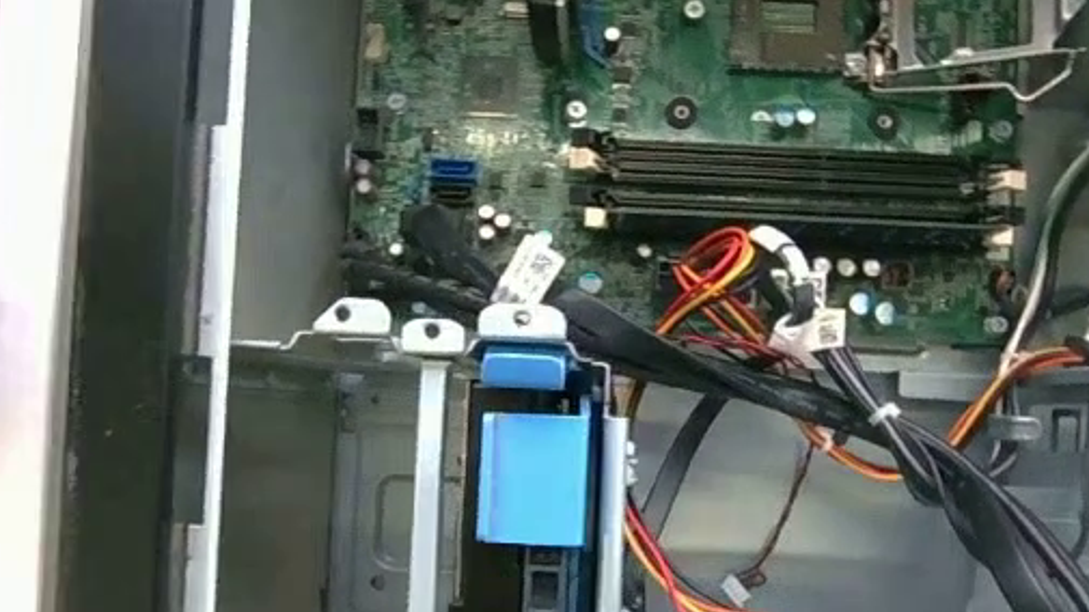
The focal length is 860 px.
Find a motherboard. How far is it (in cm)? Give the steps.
Position in the image: (622, 57)
Opposite edges: (358, 65), (1018, 107)
Apparent size = sqrt((1018 - 358)**2 + (107 - 65)**2) = 661 px
Actual size ~ 24.3 cm
Depth = focal length * actual size / apparent size = 860 * 24.3 / 661 = 31.6 cm
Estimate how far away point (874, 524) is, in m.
0.327
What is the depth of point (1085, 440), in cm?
24.8
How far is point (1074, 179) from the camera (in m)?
0.306
